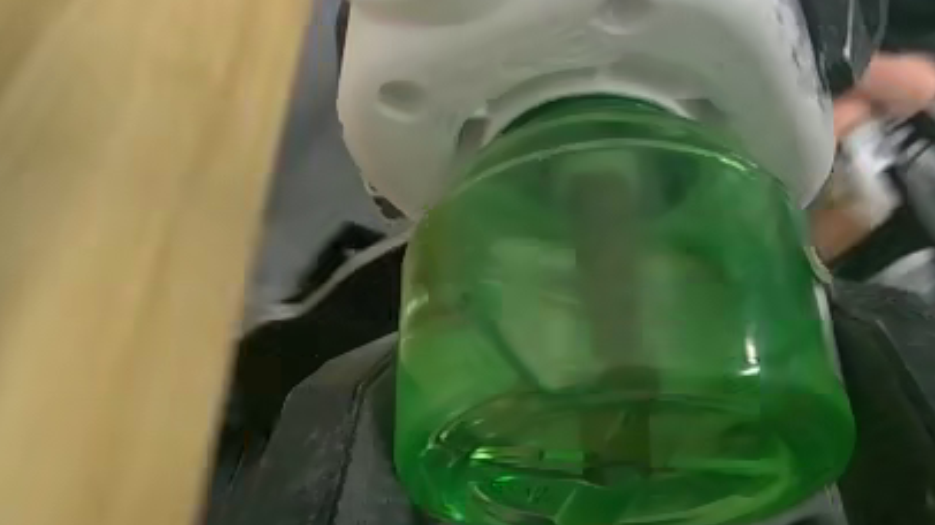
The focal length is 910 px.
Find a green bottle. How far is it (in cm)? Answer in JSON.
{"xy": [618, 376], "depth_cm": 6.8}
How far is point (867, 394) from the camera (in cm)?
7.6
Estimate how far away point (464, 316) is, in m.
0.074
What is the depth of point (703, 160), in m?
0.077
